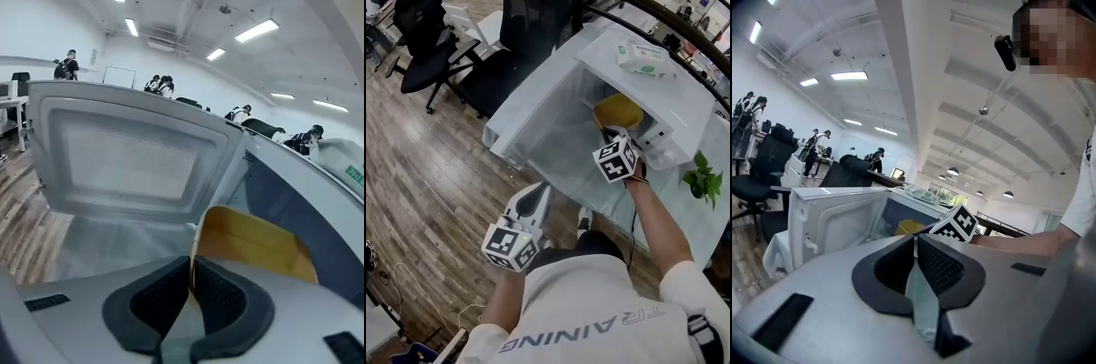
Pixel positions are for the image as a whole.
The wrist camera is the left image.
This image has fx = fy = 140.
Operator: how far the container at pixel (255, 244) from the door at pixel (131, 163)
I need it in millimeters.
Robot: about 228 millimeters
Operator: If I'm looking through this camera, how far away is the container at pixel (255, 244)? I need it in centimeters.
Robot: about 16.3 centimeters
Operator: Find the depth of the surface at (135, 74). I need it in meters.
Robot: about 4.491 meters
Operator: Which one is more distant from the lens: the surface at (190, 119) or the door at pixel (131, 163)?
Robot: the door at pixel (131, 163)
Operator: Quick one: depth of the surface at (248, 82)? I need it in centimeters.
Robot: about 444.7 centimeters
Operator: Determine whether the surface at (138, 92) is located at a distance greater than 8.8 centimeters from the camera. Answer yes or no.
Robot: yes
